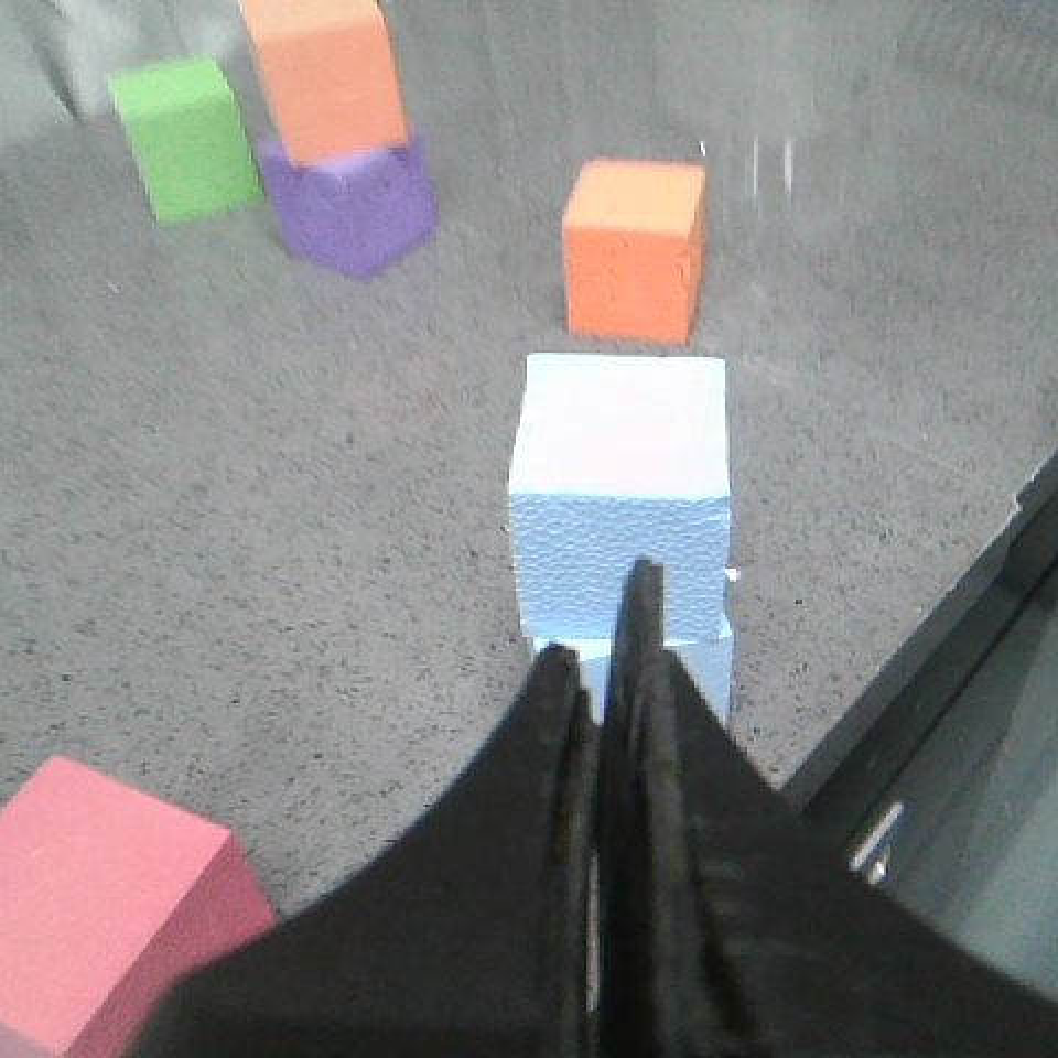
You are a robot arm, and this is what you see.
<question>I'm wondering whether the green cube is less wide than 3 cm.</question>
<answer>No.</answer>
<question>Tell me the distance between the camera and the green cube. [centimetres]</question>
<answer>58.6 cm.</answer>
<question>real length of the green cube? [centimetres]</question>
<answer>8.6 cm.</answer>
